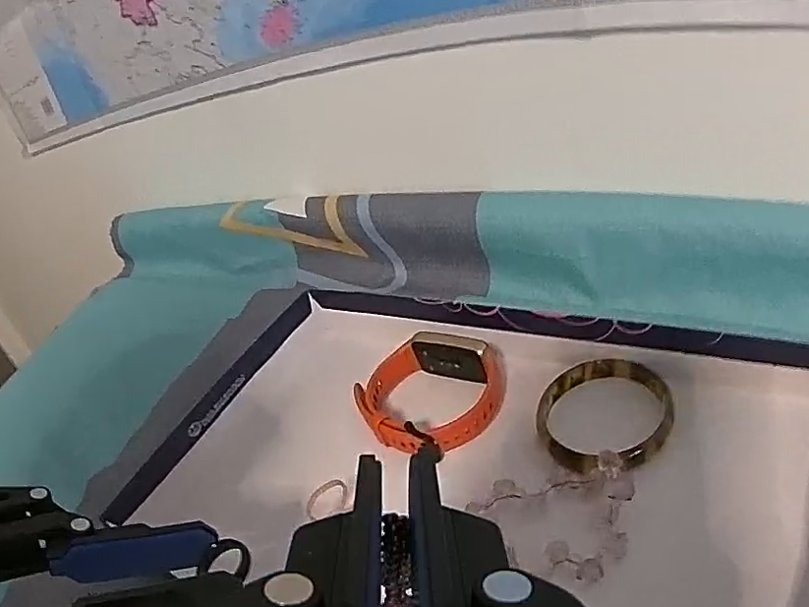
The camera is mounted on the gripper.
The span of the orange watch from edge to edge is 0.068 meters.
